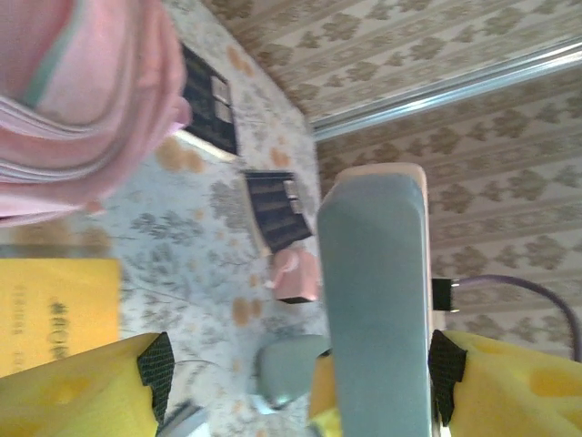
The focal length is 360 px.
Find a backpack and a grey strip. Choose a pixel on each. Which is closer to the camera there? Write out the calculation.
Backpack: pixel (94, 70), depth ~ 21.6 cm
Grey strip: pixel (560, 56), depth ~ 73.0 cm
Comparison: 21.6 < 73.0
Closer: backpack
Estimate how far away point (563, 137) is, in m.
0.712
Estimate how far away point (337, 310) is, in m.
0.123
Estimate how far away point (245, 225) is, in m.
0.518
